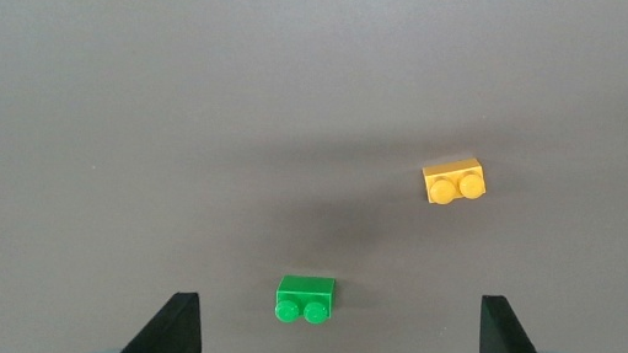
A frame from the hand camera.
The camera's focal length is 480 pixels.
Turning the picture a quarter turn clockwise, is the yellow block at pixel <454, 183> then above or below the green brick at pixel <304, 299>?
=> below
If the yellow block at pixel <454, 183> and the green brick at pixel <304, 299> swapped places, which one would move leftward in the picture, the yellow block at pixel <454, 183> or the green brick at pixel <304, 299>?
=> the yellow block
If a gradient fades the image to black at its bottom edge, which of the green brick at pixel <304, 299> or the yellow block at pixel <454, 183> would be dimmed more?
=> the green brick
